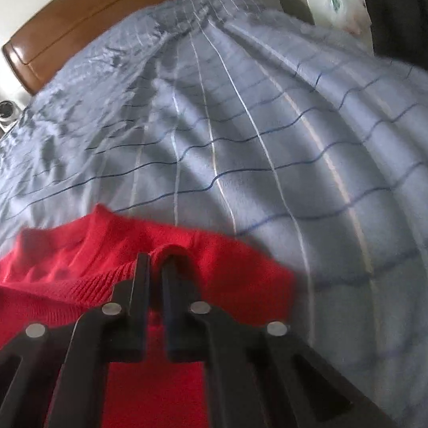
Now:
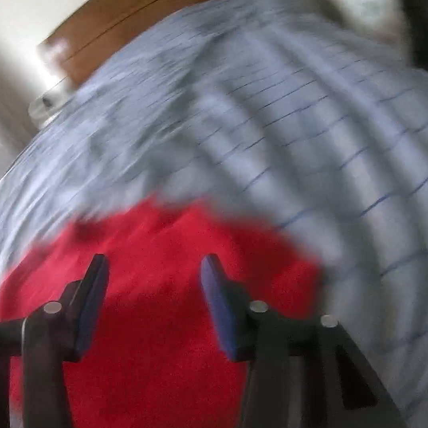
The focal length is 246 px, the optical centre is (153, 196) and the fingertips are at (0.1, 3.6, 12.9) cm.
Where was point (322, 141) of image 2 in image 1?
[289, 134]
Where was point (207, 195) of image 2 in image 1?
[164, 196]
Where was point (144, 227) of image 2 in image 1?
[96, 234]
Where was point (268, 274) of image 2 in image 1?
[230, 284]
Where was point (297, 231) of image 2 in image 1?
[264, 233]
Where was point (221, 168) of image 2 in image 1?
[178, 168]
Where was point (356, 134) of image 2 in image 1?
[326, 126]
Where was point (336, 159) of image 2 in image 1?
[305, 153]
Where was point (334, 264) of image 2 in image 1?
[307, 269]
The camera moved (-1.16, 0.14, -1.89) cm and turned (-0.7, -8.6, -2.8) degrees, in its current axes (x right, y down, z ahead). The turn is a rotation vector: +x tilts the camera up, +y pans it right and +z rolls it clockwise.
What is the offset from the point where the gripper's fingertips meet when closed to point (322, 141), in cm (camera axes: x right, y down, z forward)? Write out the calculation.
Same point in image 1: (289, 134)
Lens distortion: too large to triangulate
Estimated depth ~ 19.1 cm
Right of the camera ~ 16.3 cm
Down from the camera ~ -5.3 cm
From the fingertips = (right, down, depth) - fingertips = (16.3, -5.3, 19.1) - (0.1, 3.6, 12.9) = (16.2, -8.9, 6.2) cm
Between the fingers? no
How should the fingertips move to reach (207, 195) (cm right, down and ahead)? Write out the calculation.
Same point in image 1: (164, 196)
Lens distortion: small
With the camera's turn undone = (164, 196) rotated by (0.7, 8.6, 2.8) degrees = (202, 194)
Parallax in x = 202 - 207 = -5 px, too small to triangulate
Estimated depth ~ 24.2 cm
Right of the camera = (x - centre x) * depth / focal length = (207 - 153) * 24.2 / 246 = 5.3 cm
Down from the camera = (y - centre y) * depth / focal length = (195 - 196) * 24.2 / 246 = -0.1 cm
From the fingertips = (right, down, depth) - fingertips = (5.3, -0.1, 24.2) - (0.1, 3.6, 12.9) = (5.2, -3.7, 11.3) cm
Between the fingers? no
